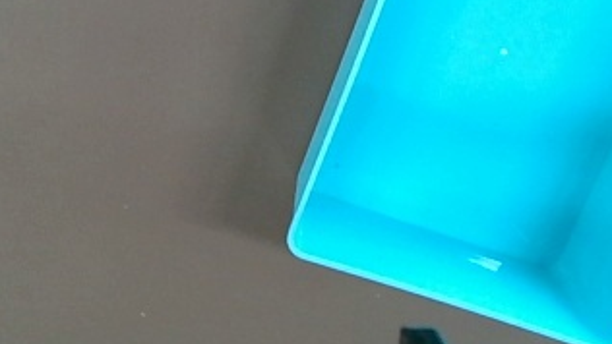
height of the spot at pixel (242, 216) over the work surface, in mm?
0 mm
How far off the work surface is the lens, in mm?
560 mm
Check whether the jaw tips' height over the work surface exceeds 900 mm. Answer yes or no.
No
